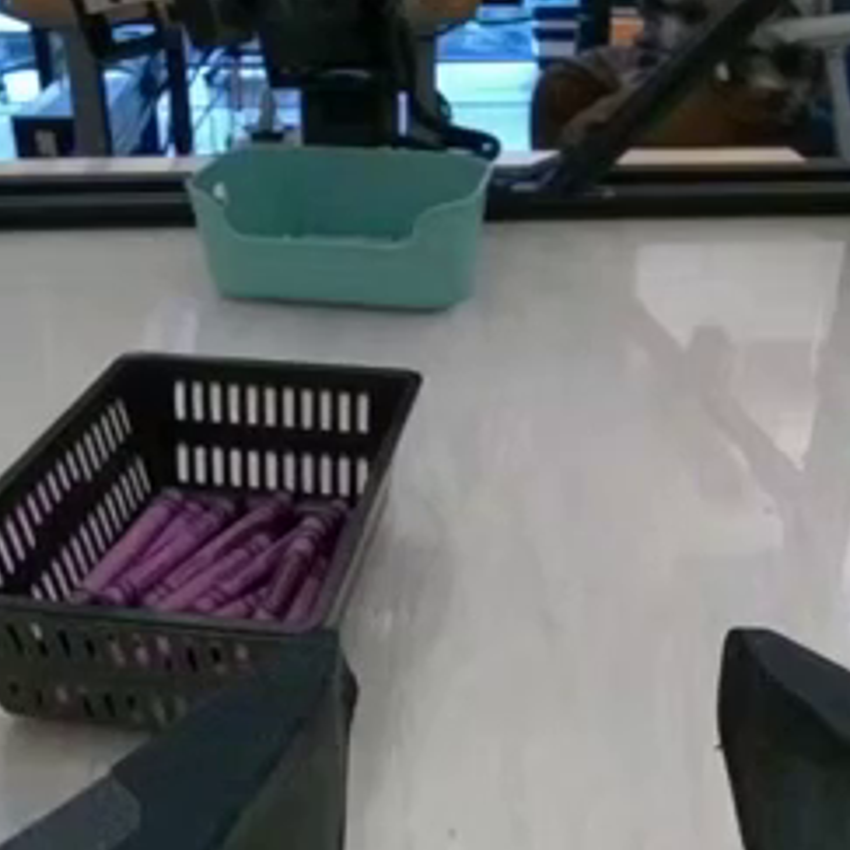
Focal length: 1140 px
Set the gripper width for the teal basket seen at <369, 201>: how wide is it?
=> My estimate is 152 millimetres.
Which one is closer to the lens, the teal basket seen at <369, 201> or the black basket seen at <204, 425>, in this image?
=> The black basket is closer to the camera.
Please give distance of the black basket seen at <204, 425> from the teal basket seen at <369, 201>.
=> About 290 millimetres apart.
